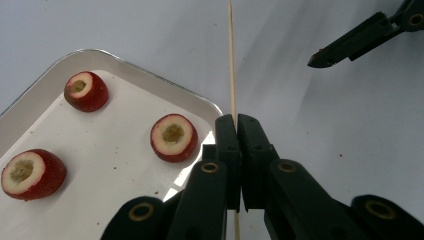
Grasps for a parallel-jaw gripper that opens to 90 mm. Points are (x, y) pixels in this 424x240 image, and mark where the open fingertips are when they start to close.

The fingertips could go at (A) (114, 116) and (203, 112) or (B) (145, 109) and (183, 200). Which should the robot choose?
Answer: B

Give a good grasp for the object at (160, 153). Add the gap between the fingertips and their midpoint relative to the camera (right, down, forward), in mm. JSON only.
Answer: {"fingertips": [[143, 164], [209, 124]], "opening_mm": 52, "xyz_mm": [-24, 16, 148]}

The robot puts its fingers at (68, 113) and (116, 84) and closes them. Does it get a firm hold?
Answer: Yes

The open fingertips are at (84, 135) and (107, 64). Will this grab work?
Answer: No

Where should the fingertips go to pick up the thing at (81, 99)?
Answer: [[55, 101], [129, 92]]

